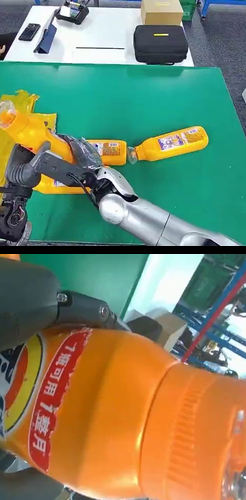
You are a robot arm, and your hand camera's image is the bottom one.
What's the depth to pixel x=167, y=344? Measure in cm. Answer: about 116.3 cm
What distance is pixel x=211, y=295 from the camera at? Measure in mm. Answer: about 2395 mm
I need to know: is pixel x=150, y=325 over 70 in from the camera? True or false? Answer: false
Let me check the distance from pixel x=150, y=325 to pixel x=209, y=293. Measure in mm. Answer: about 1824 mm
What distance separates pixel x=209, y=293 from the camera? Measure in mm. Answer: about 2374 mm
